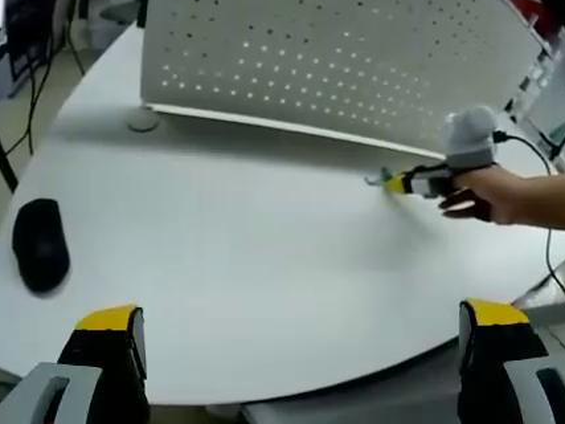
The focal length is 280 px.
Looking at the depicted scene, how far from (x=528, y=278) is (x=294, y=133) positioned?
57.2cm

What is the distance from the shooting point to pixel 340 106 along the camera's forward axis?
1.413ft

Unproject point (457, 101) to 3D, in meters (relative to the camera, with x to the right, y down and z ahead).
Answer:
(0.344, -0.209, 0.444)

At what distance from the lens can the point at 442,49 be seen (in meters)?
0.35

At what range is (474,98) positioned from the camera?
44.2 centimetres

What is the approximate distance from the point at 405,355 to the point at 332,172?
27.8 cm

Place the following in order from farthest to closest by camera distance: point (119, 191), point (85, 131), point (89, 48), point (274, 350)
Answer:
point (89, 48)
point (85, 131)
point (119, 191)
point (274, 350)

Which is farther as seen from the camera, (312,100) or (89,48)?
(89,48)

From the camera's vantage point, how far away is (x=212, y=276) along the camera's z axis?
0.27m

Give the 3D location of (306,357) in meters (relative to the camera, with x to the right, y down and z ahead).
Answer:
(0.021, 0.140, 0.244)

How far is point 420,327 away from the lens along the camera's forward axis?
0.29 meters

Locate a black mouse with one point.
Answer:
(41, 244)

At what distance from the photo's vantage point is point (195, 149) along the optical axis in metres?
0.36

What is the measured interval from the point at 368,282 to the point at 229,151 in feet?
0.82

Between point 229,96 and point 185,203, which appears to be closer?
point 185,203

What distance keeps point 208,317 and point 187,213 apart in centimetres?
11.7

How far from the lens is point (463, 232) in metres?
0.43

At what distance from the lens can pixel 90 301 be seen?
20.8 cm
